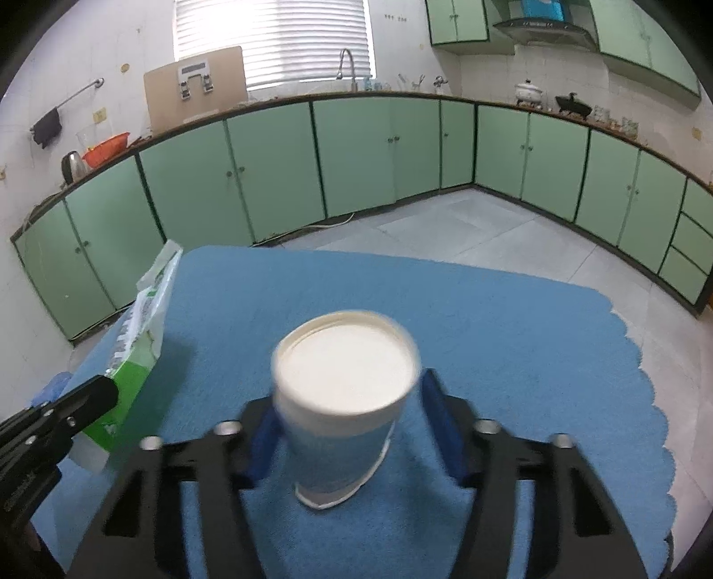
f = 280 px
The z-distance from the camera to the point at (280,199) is 1318 mm.
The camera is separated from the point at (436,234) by 1416 mm.
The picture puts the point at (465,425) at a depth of 75 mm.
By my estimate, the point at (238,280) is 278 mm from the camera.
